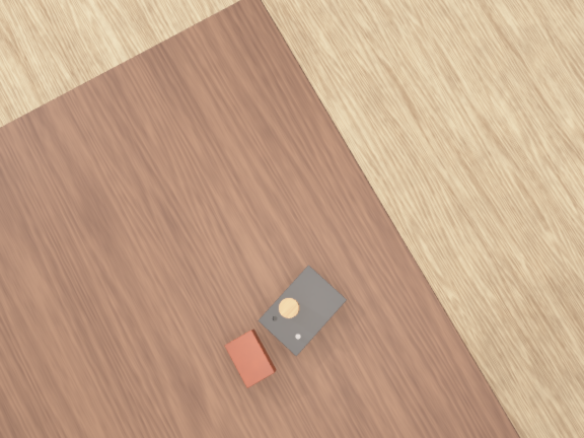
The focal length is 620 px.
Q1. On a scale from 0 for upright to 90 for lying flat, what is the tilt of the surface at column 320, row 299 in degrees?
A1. about 90°

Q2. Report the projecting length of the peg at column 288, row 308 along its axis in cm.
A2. about 3.7cm

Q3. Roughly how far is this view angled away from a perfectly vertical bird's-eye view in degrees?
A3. about 8°

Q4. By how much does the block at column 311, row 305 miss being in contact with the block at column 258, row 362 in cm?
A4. about 1.4cm

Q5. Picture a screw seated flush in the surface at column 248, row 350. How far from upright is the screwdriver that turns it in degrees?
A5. about 0°

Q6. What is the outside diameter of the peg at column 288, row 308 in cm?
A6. about 2.7cm

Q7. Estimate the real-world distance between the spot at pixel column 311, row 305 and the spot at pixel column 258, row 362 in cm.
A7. about 10.9cm

